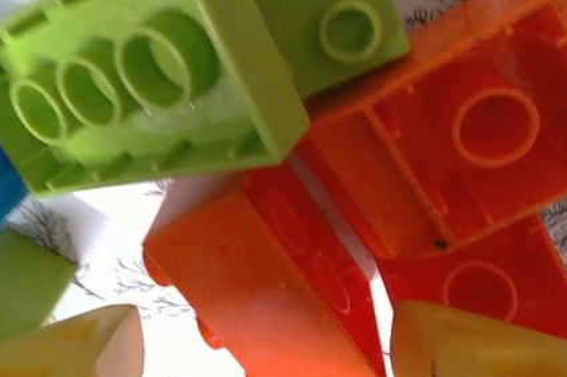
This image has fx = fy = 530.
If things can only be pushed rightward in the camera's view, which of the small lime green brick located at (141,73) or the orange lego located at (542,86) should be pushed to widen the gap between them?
The orange lego

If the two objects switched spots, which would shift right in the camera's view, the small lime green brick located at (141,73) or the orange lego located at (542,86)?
The small lime green brick

